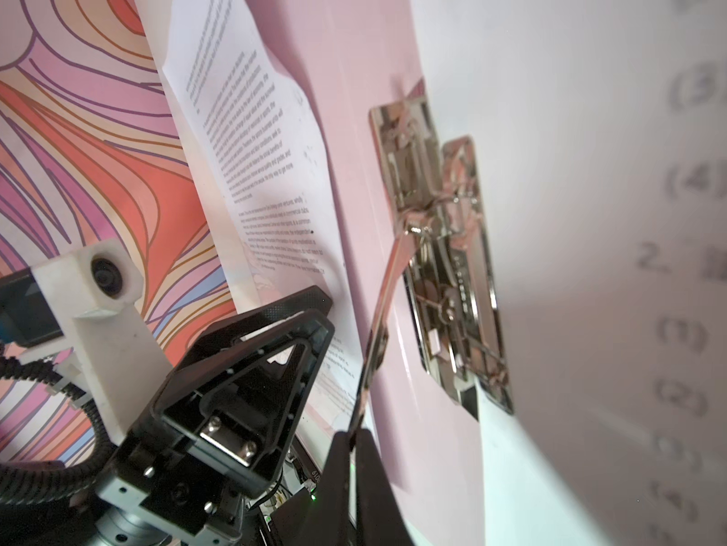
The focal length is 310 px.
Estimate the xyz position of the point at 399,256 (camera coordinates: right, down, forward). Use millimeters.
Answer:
(11, -5, 97)

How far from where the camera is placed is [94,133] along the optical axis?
0.404m

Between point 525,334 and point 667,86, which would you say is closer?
point 667,86

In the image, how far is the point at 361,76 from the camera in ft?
0.307

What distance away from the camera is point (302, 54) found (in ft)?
0.369

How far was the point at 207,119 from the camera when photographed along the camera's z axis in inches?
10.18

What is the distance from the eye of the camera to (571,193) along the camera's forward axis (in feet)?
0.198

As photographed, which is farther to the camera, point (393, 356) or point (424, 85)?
point (393, 356)

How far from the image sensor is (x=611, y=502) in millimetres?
77

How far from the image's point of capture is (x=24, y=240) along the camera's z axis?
1.271 ft

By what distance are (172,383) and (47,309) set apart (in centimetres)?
6.1

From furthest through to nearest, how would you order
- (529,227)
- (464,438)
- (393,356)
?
1. (393,356)
2. (464,438)
3. (529,227)

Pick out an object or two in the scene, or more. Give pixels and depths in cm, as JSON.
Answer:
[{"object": "text sheet", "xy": [250, 141], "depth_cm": 18.4}, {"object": "pink folder", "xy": [355, 94], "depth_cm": 9.8}, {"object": "blurred list sheet", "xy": [637, 189], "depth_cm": 5.3}]

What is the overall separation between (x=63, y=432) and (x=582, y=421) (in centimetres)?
67.4

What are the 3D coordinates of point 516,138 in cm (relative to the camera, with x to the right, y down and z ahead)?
(3.1, -2.6, 6.4)

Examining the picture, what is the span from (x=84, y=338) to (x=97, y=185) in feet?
1.351

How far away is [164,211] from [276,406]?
45.2 centimetres

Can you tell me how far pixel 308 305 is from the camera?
0.555ft
